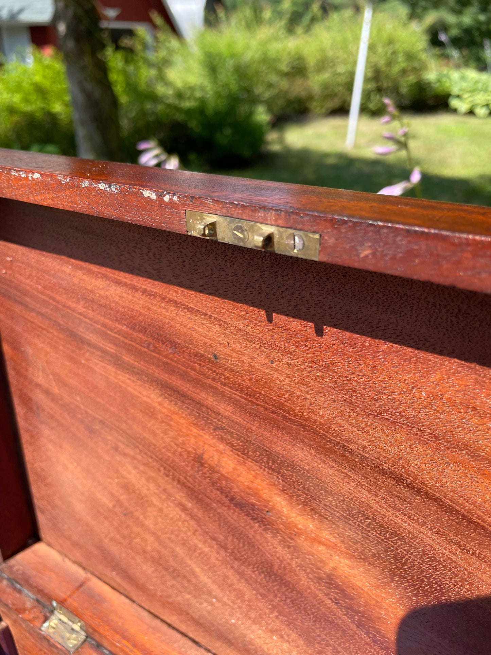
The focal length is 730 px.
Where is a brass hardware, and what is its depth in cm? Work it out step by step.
Pixel: (254, 234)
Opposite edges: (186, 221), (318, 247)
Apparent size = √((318 − 186)² + (247 − 221)²) = 135 px
True size ≈ 4.8 cm
Distance = focal length × true size ÷ apparent size = 730 × 4.8 ÷ 135 = 26.0 cm
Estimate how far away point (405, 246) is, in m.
0.243
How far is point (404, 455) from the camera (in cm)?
28.4
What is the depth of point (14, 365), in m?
0.389
